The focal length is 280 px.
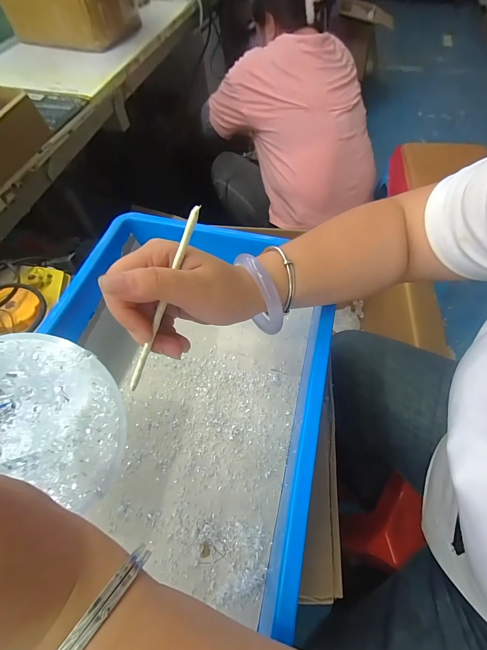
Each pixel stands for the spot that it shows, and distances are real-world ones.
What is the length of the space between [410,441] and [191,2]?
126.6 centimetres

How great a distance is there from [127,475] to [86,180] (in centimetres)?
137.5

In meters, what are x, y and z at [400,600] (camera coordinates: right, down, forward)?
(0.209, 0.372, 0.318)

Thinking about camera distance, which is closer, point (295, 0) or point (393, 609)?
point (393, 609)

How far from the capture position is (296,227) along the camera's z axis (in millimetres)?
983

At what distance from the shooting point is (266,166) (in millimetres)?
979

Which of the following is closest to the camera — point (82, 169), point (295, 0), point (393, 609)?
point (393, 609)

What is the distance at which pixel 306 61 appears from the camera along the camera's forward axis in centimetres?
85.7

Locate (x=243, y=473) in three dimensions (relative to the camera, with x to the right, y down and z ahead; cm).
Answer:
(0.0, 15.7, 27.7)

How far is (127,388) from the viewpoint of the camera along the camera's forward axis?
341 millimetres

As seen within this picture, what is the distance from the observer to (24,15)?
71.2cm

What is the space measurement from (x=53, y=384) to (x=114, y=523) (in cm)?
16.3

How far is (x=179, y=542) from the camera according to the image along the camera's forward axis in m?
0.246

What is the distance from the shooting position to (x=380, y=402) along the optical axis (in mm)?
446

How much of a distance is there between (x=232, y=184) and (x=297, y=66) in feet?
1.136

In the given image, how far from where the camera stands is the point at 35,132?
489 mm

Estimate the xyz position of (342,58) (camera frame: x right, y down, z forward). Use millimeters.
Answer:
(296, -754, 909)

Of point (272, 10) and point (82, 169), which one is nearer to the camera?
point (272, 10)

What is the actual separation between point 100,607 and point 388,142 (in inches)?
97.12

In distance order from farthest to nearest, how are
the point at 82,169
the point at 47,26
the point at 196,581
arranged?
the point at 82,169 → the point at 47,26 → the point at 196,581

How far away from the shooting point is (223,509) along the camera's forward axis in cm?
26.0

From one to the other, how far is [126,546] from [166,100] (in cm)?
151.8

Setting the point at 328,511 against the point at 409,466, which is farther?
the point at 409,466
